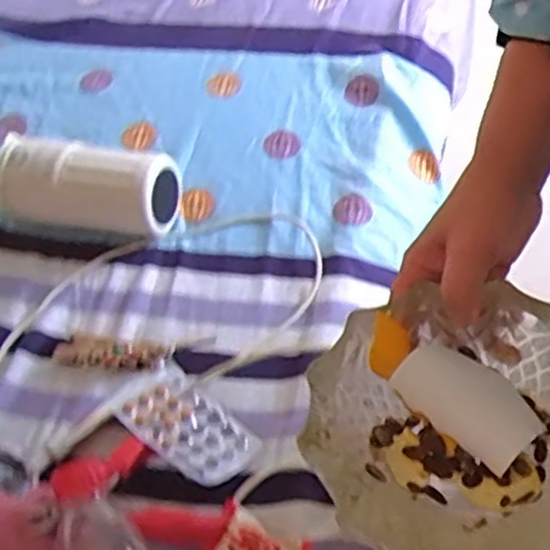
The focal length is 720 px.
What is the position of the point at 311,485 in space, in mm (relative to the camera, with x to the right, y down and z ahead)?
(25, 147, 499)

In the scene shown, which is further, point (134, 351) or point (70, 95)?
point (70, 95)

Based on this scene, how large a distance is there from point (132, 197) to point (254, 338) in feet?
0.52

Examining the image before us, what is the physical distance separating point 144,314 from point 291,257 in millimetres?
132

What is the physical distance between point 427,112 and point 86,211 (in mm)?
359

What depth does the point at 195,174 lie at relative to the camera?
2.253 ft

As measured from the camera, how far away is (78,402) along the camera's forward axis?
0.55 m

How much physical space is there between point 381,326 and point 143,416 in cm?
20.9

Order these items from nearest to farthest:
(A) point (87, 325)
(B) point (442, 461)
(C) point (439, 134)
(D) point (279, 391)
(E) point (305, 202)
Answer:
(B) point (442, 461), (D) point (279, 391), (A) point (87, 325), (E) point (305, 202), (C) point (439, 134)

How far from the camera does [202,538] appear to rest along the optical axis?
0.46 meters

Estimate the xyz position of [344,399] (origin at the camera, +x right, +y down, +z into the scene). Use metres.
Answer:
(0.038, 0.068, 0.392)

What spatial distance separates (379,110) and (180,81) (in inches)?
8.50

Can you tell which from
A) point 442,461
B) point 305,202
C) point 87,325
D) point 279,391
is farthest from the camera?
point 305,202

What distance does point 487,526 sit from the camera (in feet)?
1.14

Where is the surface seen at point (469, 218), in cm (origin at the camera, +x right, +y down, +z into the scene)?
(10.9, -3.2, 39.9)

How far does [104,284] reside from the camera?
0.62 metres

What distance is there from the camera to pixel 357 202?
2.141 ft

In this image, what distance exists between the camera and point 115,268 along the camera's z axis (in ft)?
2.05

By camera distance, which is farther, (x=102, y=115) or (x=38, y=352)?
(x=102, y=115)

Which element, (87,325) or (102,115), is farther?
(102,115)

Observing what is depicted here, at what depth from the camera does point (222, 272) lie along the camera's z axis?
611 mm

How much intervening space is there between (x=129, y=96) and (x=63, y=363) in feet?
1.08

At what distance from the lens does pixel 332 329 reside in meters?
0.57
